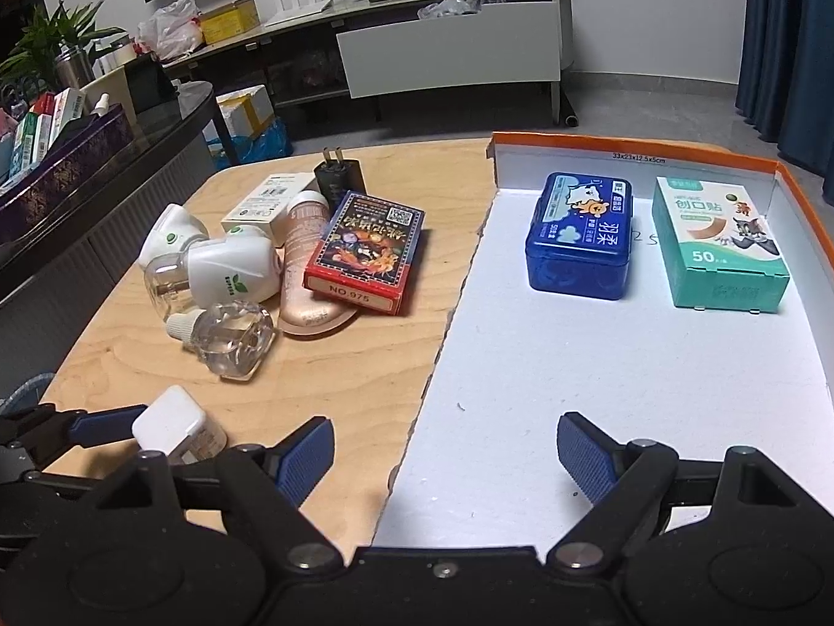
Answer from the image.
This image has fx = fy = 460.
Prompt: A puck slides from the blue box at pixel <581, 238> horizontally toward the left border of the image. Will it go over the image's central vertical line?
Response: Yes

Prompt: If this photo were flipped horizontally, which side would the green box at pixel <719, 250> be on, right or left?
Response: Left

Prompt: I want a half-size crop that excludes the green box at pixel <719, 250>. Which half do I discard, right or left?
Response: Right

